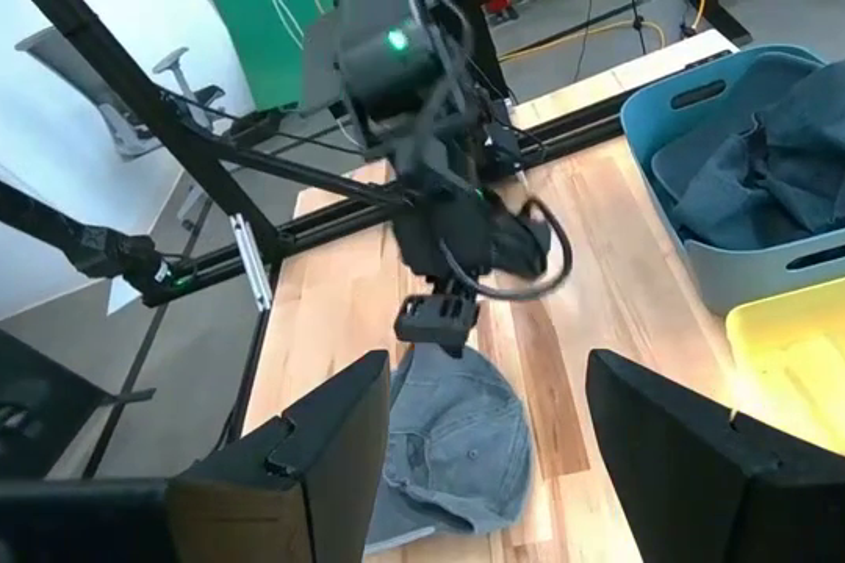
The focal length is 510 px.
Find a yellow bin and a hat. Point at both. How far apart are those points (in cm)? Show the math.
Yellow bin: at (834, 341), depth ~ 43.6 cm
Hat: at (456, 479), depth ~ 46.7 cm
Offset in the image plane ~ 35.2 cm
Depth offset = 46.7 - 43.6 = 3.1 cm
Distance = sqrt(offset in the image plane**2 + depth offset**2) = sqrt(35.2**2 + 3.1**2) = 35.3 cm
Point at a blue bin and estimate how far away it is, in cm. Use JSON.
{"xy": [740, 276], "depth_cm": 41.5}
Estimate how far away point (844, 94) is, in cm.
40.7
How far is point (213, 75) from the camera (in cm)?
341.7
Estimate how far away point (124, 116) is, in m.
2.923
